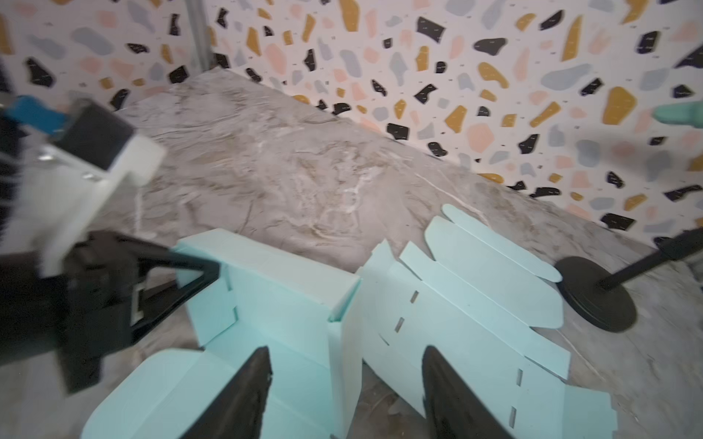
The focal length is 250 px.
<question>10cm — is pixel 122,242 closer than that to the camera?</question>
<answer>no</answer>
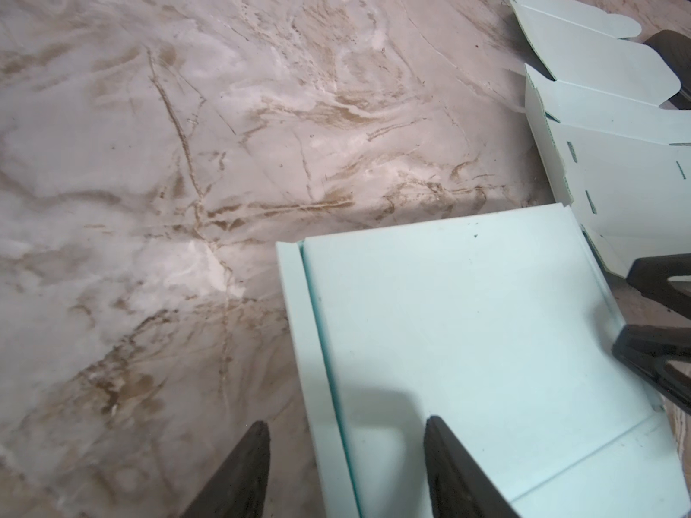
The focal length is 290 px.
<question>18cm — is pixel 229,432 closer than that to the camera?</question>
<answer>yes</answer>
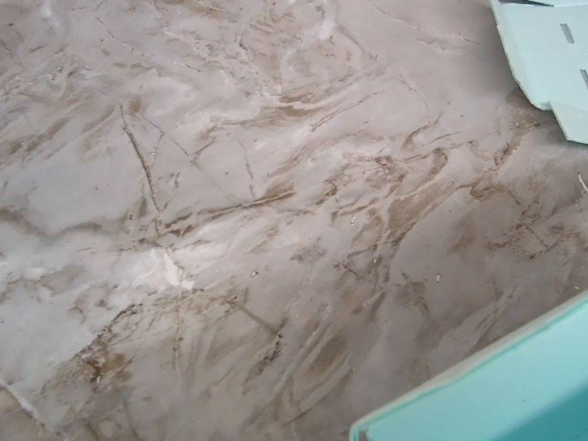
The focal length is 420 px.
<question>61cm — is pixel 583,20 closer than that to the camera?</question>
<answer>yes</answer>
